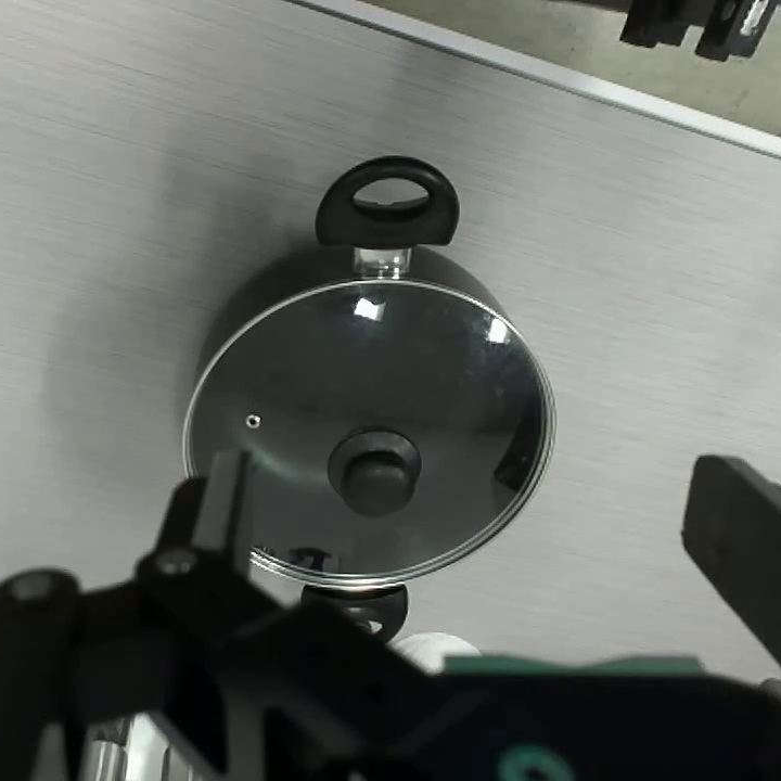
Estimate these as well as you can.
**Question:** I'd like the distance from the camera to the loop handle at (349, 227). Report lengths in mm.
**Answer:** Looks like 469 mm.

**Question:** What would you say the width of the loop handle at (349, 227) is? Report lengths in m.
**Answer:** Something like 0.055 m.

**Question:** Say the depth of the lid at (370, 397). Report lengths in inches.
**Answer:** I'd say 20.5 in.

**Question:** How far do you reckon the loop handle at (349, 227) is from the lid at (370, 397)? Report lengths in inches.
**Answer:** Close to 4.5 in.

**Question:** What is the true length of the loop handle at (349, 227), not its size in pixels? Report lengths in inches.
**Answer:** Probably 3.2 in.

